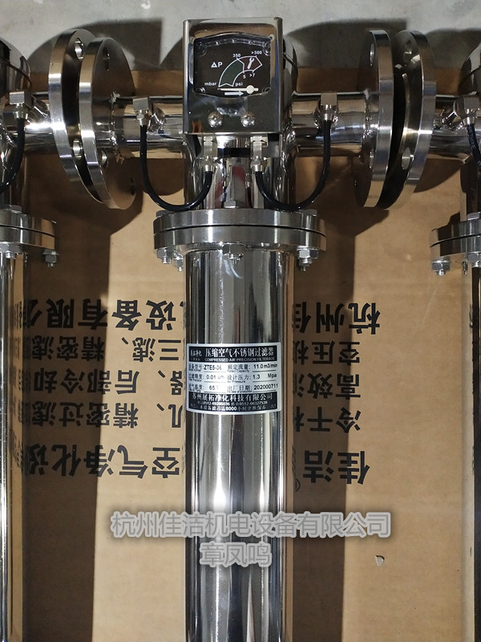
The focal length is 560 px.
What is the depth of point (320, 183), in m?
0.47
